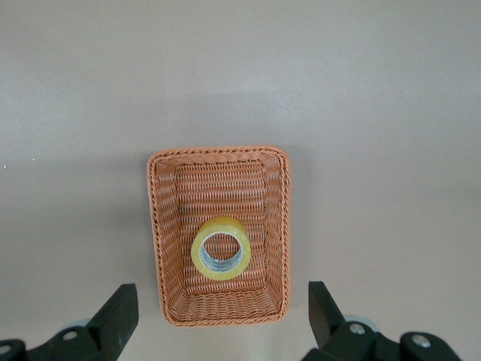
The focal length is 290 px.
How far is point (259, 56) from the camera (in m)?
0.512
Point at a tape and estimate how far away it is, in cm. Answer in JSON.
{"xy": [219, 270], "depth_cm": 55.7}
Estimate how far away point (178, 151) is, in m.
0.503
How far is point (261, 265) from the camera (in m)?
0.593
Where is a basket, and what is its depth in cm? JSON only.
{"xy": [198, 184], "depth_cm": 55.5}
